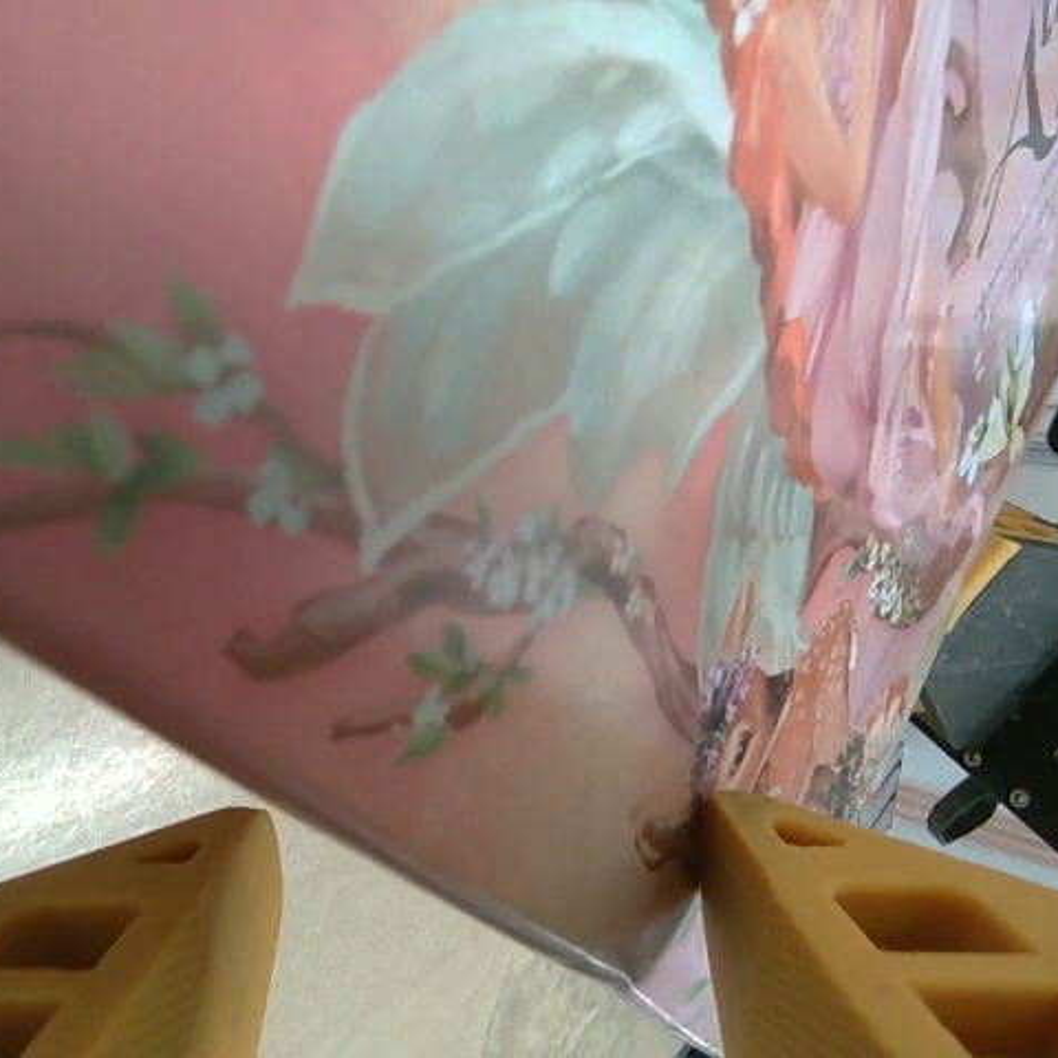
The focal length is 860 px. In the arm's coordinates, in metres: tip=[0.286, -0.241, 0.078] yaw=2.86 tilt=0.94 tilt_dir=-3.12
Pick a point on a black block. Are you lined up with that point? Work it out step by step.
Black block: pixel (1052, 719)
Spot straight below the gripper: (476, 837)
Gap right in the image ~ 0.176 m
Gap up in the image ~ -0.037 m, ignoring height (the point only appears above the landing spot because of the viewpoint)
Image right, in the arm's axes = (cos(yaw), sin(yaw)) = (cos(2.86), sin(2.86)) = (-0.961, 0.278)
Image up, in the arm's axes = (-sin(yaw), cos(yaw)) = (-0.278, -0.961)
Move = gap right * image right + gap up * image up = 0.176 * (-0.961, 0.278) + (-0.037) * (-0.278, -0.961) = (-0.159, 0.084) m
Goal = tip + move = (0.286, -0.241) + (-0.159, 0.084) = (0.127, -0.157) m
Length of the move = sqrt((-0.159)**2 + 0.084**2) = 0.180 m
Lined up (within 0.02 m)? 0.180 >= 0.02, so no
